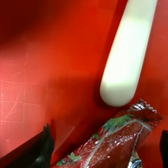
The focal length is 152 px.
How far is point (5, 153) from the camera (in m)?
0.095
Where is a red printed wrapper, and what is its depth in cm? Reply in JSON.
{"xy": [118, 133], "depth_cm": 9.0}
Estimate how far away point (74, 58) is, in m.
0.091
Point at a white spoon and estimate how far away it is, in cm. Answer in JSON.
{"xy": [127, 52], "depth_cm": 8.5}
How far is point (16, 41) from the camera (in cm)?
8.4
